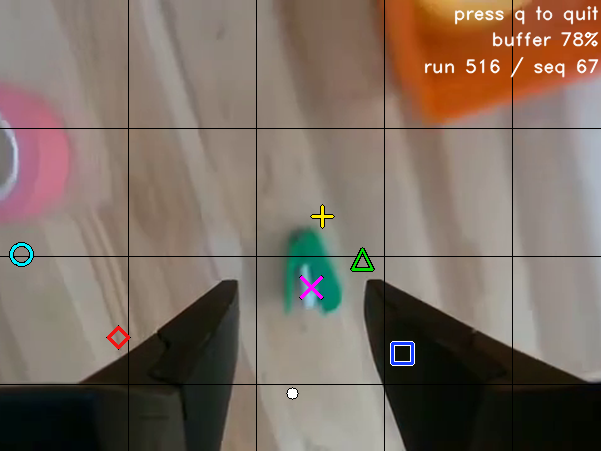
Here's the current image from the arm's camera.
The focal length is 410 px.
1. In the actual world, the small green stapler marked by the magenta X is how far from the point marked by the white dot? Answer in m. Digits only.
0.065
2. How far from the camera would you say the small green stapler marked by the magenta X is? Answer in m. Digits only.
0.190
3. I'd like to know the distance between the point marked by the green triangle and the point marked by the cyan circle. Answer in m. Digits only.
0.167
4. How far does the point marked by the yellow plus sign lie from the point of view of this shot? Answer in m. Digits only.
0.196
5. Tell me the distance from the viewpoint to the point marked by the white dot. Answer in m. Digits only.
0.214
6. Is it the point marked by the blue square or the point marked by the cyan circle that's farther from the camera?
point marked by the cyan circle
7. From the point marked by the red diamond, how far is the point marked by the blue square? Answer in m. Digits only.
0.165
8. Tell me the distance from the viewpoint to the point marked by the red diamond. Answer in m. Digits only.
0.200
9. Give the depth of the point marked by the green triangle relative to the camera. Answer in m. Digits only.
0.202
